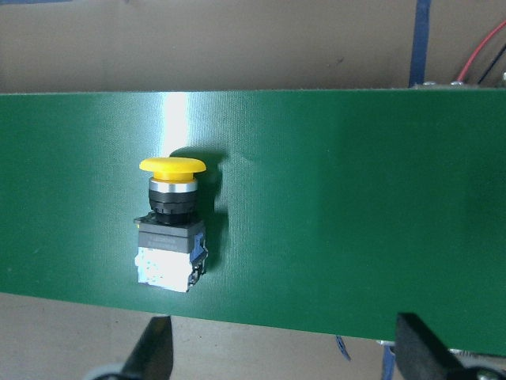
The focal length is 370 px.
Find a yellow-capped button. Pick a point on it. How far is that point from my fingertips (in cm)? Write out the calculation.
Where the fingertips would meet: pixel (281, 322), depth: about 16.0 cm
Yellow-capped button: pixel (172, 169), depth: about 21.3 cm
Forward = object depth - fingertip depth = 21.3 - 16.0 = 5.3 cm
Right of the fingertips: about -5.9 cm
Down from the fingertips: about -6.9 cm
Straight-line distance = sqrt(forward^2 + right^2 + down^2) = sqrt(5.3^2 + (-5.9)^2 + (-6.9)^2) = 10.5 cm
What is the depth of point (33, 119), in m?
0.256
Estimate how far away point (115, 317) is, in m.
0.348
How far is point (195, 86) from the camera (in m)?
0.304
